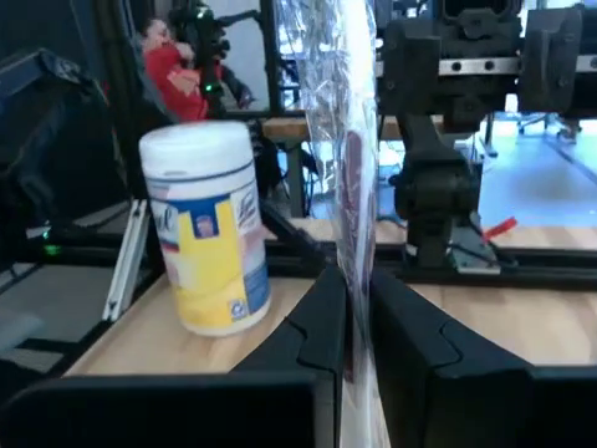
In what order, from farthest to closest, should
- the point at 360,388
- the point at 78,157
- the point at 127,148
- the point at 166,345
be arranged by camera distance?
the point at 78,157 → the point at 127,148 → the point at 166,345 → the point at 360,388

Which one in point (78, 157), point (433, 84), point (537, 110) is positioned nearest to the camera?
point (537, 110)

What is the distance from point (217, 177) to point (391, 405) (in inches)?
12.30

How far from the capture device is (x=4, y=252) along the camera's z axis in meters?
0.615

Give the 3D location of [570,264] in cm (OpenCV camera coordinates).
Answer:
(33.6, 5.0, 47.7)

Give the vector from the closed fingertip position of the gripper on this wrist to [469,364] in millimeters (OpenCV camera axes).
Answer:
(8, 4, -50)

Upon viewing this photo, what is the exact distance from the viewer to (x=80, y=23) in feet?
9.171

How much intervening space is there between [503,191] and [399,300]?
292.5 centimetres

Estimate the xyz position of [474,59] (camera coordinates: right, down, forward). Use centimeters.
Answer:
(11.8, -11.0, 26.1)

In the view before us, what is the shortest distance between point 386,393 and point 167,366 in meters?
0.367

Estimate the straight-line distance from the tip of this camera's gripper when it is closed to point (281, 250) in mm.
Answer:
456

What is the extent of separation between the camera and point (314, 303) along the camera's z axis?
0.083 metres

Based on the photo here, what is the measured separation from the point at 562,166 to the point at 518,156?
375mm

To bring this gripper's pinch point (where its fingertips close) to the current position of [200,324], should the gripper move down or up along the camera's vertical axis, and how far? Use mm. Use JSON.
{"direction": "down", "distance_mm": 87}

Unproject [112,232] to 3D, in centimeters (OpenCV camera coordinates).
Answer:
(-29.4, 1.3, 66.1)

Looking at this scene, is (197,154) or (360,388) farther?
(197,154)

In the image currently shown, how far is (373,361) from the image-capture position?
97 millimetres

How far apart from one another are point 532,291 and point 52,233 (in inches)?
27.21

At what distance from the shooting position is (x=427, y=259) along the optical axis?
48.6cm

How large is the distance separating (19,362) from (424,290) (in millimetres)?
446

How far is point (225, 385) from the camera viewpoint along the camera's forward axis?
0.035 m

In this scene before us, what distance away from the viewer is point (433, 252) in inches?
18.92

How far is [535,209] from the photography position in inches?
93.35

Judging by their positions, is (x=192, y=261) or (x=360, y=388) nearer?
(x=360, y=388)

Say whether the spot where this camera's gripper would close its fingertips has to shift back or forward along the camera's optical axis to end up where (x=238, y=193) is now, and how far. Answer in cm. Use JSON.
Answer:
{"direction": "forward", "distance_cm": 27.8}

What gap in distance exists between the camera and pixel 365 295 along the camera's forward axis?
9.9 cm
